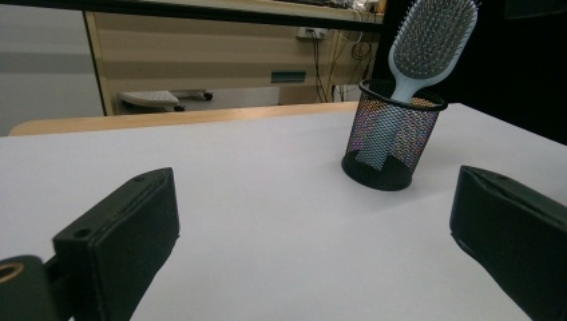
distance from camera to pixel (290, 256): 22.0 cm.
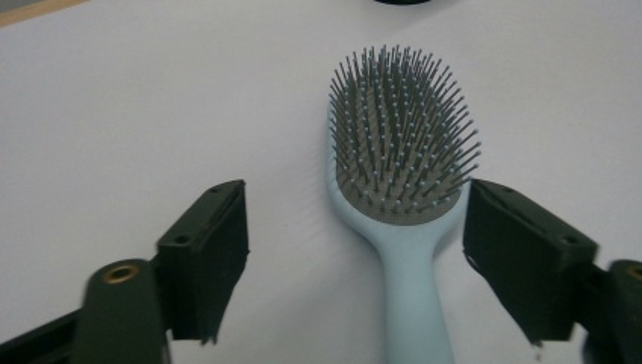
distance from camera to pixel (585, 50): 23.4 cm.
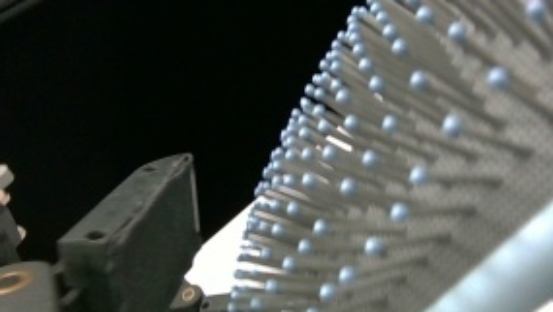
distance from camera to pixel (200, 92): 130.1 cm.
